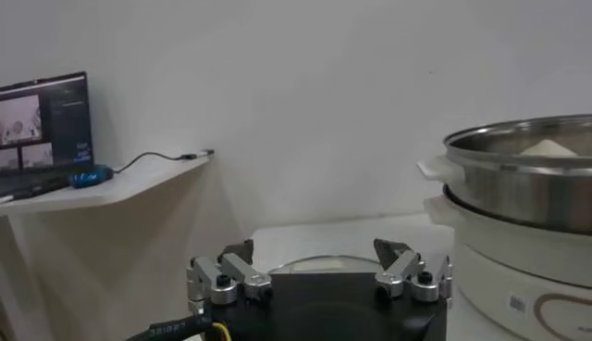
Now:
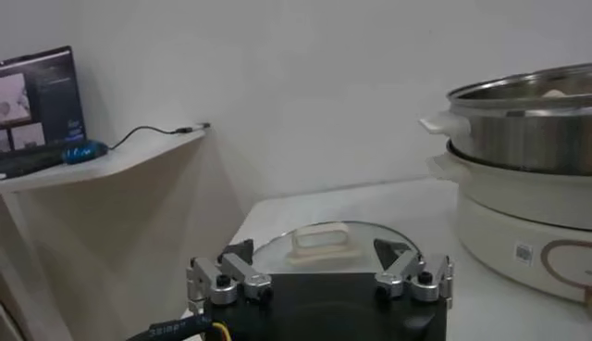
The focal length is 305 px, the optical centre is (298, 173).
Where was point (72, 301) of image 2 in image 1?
[65, 321]
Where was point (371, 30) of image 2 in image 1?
[374, 68]
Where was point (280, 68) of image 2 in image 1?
[285, 100]
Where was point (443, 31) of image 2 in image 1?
[443, 72]
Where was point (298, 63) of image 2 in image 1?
[302, 97]
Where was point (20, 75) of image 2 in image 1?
[36, 96]
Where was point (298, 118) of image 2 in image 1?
[300, 149]
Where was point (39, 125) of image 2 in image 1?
[49, 145]
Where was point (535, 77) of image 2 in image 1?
[528, 124]
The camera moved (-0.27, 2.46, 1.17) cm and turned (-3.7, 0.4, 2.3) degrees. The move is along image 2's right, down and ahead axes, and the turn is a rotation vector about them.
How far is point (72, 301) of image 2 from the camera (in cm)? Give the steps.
In image 1: (65, 321)
Lens distortion: small
With the camera's turn undone = (65, 321) rotated by (3.7, -0.4, -2.3) degrees = (74, 307)
Disparity in y = 307 - 301 = 6 px, too small to triangulate
Depth: about 99.5 cm
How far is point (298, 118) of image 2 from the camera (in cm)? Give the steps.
In image 1: (300, 149)
Lens distortion: small
With the camera's turn undone = (300, 149) rotated by (3.7, -0.4, -2.3) degrees = (297, 129)
Disparity in y = 129 - 118 = 11 px
Pixels from centre = 129 - 173 = -44 px
Depth = (focal length * move down - pixels from centre * move ahead) / disparity = (305 * 2.46 - (-44) * 1.17) / 11 = (750.3 - (-51.48)) / 11 = 801.78 / 11 = 72.9 cm
